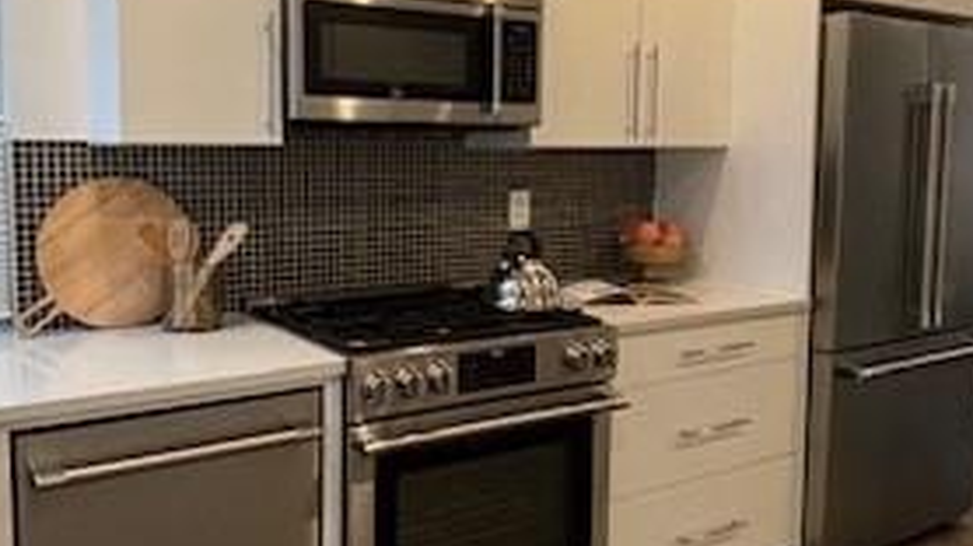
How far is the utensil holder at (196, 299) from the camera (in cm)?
223.6
